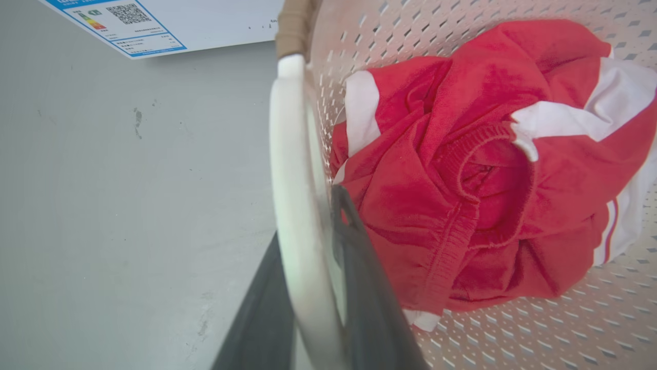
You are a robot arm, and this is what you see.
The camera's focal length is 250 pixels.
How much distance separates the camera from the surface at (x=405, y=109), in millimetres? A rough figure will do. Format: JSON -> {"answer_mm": 203}
